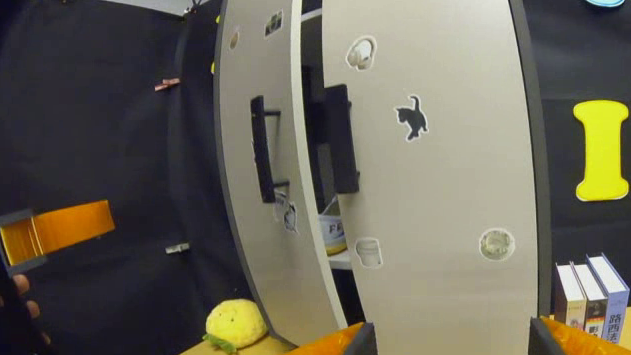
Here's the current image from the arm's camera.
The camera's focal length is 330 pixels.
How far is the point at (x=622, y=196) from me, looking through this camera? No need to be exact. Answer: 52 cm
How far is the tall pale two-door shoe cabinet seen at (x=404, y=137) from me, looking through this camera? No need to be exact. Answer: 36 cm
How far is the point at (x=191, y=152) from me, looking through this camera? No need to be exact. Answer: 115 cm
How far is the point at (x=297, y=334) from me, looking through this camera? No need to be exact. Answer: 49 cm
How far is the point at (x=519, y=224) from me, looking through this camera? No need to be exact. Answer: 30 cm
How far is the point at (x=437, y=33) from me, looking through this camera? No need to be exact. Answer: 32 cm
